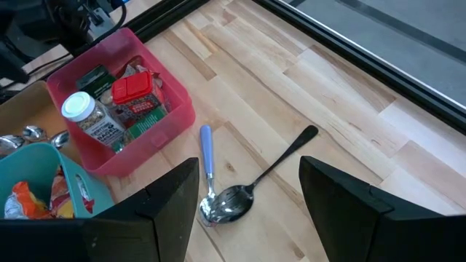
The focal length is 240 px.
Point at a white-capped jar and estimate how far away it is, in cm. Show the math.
Position in the image: (83, 110)
Opposite edges: (84, 131), (103, 106)
Size in pixels = sqrt((103 - 84)^2 + (131 - 106)^2) = 31 px
Physical size: about 4.6 cm
Depth = focal length * physical size / size in pixels = 240 * 4.6 / 31 = 35.6 cm
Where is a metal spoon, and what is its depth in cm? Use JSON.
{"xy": [231, 204], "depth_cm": 32.4}
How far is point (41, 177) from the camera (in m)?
0.34
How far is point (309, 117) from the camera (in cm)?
38.2
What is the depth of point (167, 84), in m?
0.47
